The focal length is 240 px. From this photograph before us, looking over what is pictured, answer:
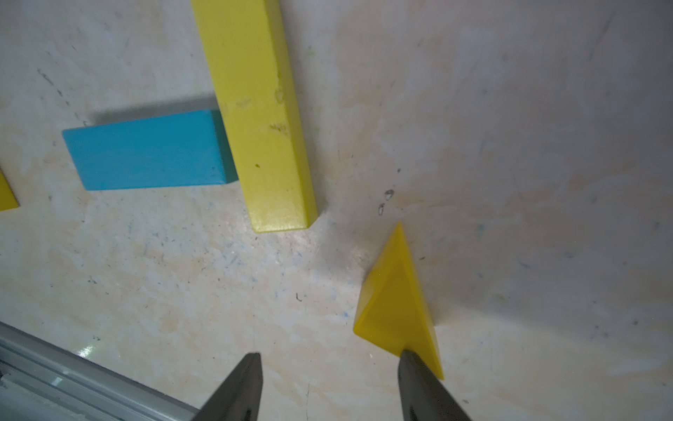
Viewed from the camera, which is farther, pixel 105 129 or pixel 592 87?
pixel 105 129

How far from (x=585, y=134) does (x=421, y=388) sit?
93 millimetres

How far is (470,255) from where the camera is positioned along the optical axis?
0.327ft

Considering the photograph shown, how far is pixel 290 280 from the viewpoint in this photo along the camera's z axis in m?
0.128

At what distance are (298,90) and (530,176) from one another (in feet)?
0.302

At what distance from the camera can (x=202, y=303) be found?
0.153m

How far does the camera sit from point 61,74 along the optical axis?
0.121 m

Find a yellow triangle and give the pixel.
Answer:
(396, 303)

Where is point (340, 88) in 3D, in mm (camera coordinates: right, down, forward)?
(3, -48, 90)

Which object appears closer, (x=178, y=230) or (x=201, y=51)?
(x=201, y=51)

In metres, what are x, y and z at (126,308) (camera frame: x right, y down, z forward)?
(-0.154, 0.059, 0.176)

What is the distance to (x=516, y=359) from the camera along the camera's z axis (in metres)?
0.110

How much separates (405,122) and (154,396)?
281 mm

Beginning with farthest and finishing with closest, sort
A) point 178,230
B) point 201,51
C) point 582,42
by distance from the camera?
point 178,230, point 201,51, point 582,42

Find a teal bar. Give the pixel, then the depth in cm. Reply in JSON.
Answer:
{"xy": [149, 151], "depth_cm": 10.7}

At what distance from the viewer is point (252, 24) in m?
0.078

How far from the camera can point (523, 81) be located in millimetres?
77

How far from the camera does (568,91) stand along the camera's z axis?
2.94 inches
